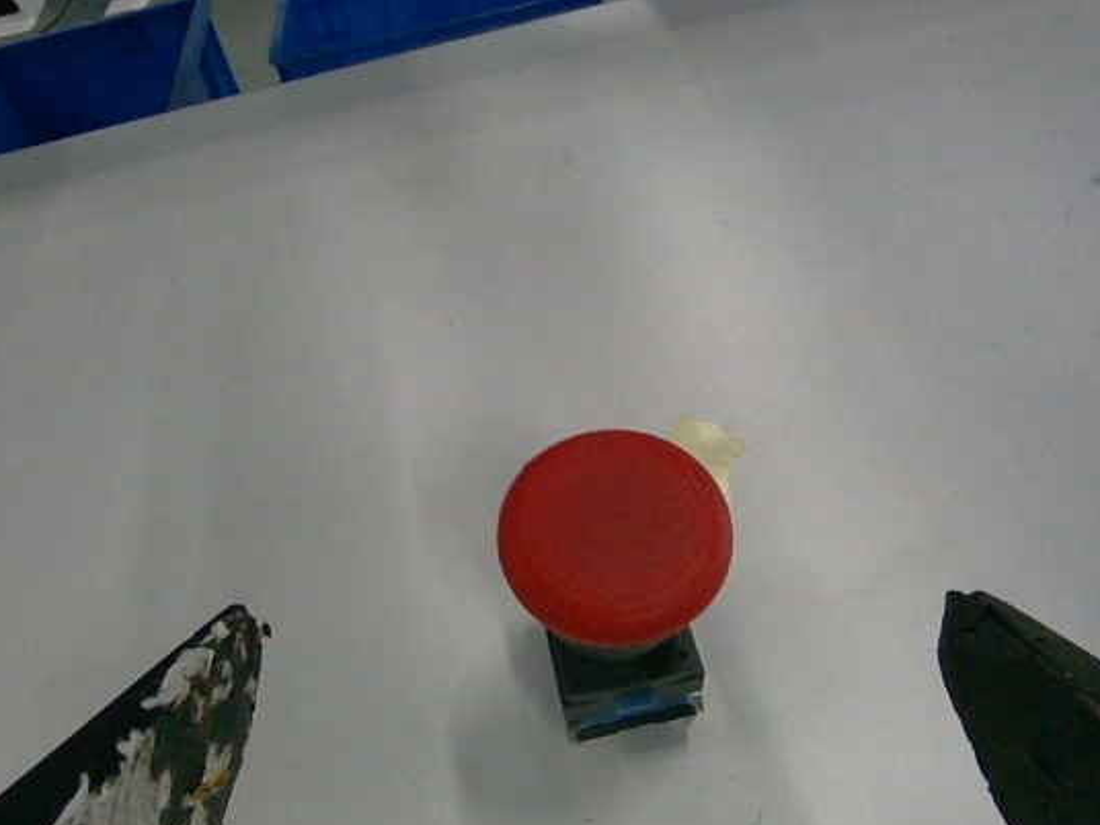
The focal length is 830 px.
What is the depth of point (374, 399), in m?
0.245
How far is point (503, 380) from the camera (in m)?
0.243
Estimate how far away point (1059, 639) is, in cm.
8.5
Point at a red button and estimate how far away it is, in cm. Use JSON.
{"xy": [612, 528], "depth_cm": 13.0}
